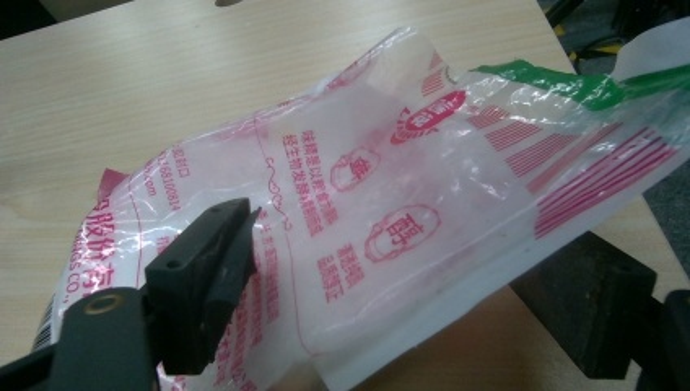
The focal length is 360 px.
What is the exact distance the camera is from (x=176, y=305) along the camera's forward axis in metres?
0.065

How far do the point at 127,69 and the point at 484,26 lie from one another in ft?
1.018

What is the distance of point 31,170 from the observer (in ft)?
0.859

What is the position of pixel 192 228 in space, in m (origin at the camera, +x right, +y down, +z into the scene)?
(-0.034, 0.008, 0.079)

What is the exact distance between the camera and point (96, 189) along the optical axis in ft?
0.733

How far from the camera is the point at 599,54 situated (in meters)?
1.205

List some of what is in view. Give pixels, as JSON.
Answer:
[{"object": "bag", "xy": [391, 196]}]

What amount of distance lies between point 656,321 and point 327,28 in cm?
26.4

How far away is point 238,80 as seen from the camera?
0.845ft

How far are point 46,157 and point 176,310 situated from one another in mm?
288

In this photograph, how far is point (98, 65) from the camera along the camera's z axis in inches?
14.00

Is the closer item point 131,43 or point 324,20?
point 324,20

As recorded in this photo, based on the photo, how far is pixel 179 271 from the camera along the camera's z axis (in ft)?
0.207

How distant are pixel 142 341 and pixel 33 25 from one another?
1.480 m

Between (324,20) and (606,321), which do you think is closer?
(606,321)

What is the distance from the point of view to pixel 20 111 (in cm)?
33.8

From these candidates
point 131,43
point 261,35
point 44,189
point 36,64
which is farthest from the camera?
point 36,64

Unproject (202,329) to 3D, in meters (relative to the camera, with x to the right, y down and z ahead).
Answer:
(-0.028, 0.026, 0.069)
